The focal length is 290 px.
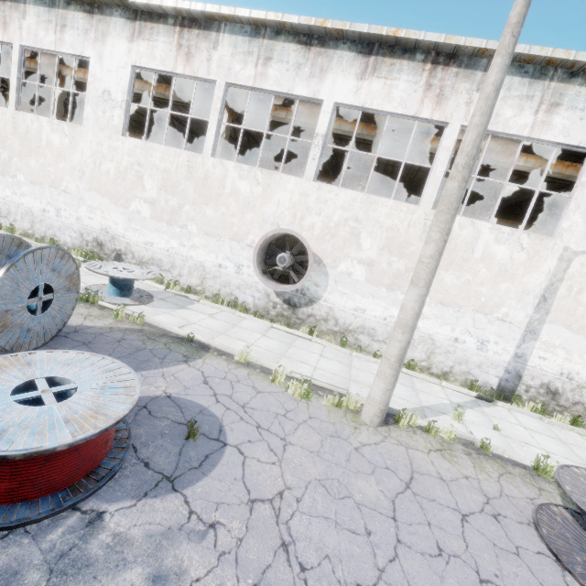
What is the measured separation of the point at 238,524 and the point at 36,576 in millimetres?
1891

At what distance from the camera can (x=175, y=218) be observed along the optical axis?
1183 cm

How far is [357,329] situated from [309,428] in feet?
18.3

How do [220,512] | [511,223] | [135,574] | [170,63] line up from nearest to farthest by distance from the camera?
[135,574] → [220,512] → [170,63] → [511,223]

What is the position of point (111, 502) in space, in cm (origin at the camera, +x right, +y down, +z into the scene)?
(-210, 242, 338)

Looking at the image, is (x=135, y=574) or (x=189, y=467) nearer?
(x=135, y=574)

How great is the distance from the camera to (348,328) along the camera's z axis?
35.3ft

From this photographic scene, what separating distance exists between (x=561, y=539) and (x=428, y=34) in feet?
39.9

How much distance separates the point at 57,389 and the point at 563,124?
1332 cm

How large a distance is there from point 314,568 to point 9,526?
10.3 feet

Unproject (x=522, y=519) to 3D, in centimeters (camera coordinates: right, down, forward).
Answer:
(379, 374, 484)

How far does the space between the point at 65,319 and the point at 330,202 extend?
831cm

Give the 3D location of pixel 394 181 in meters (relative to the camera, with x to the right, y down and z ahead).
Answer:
(8.77, -9.65, 25.41)

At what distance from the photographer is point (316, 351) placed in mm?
9648

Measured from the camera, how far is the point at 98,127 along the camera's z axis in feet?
39.7

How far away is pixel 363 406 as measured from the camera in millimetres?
6496

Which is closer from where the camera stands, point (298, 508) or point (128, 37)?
point (298, 508)

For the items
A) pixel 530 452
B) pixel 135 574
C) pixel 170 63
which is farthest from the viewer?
pixel 170 63

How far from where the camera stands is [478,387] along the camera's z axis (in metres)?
9.62

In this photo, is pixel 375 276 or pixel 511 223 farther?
pixel 511 223

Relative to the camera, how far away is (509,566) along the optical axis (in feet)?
13.0

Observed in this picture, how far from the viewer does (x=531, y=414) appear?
358 inches

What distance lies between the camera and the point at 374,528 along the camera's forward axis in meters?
3.95
